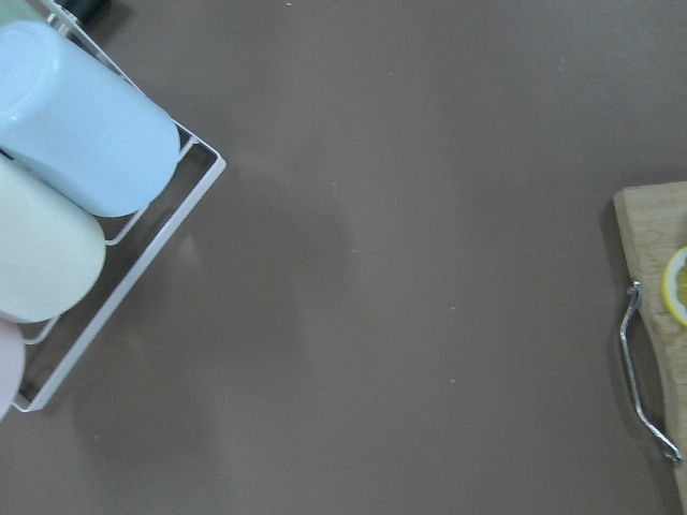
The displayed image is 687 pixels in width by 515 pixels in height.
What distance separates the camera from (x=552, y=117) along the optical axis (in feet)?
1.166

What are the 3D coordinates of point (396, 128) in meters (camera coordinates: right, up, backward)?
(0.038, 0.096, -0.362)

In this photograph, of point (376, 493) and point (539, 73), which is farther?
point (539, 73)

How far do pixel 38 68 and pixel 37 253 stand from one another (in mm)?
83

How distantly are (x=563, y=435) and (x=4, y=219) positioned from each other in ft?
1.089

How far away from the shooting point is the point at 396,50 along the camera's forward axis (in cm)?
37.2

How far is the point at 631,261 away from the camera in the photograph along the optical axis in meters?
0.326

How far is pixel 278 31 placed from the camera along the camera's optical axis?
38.1 centimetres

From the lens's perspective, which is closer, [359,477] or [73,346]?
[359,477]

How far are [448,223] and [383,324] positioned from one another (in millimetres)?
83

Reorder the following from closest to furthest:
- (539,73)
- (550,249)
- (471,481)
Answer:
1. (471,481)
2. (550,249)
3. (539,73)

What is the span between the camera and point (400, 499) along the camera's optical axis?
0.320 meters

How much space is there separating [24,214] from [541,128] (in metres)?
0.321

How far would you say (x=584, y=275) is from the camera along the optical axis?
0.335 meters

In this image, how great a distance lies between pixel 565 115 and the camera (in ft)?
1.165

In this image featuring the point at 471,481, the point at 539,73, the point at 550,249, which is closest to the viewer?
the point at 471,481

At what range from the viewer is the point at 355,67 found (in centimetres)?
37.2

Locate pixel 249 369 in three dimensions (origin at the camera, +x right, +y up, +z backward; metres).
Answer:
(-0.064, -0.074, -0.340)

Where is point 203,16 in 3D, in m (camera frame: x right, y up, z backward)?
(-0.109, 0.190, -0.388)

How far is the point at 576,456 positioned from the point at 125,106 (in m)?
0.331

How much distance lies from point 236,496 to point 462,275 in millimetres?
210

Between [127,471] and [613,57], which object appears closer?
[127,471]

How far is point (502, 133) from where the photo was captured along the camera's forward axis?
1.167 feet
